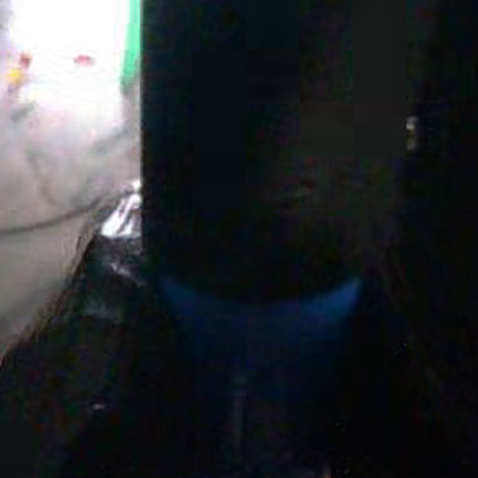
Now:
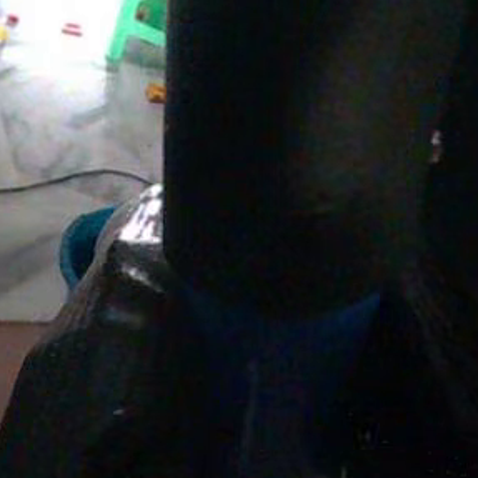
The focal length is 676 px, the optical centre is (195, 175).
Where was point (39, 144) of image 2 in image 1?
[65, 174]
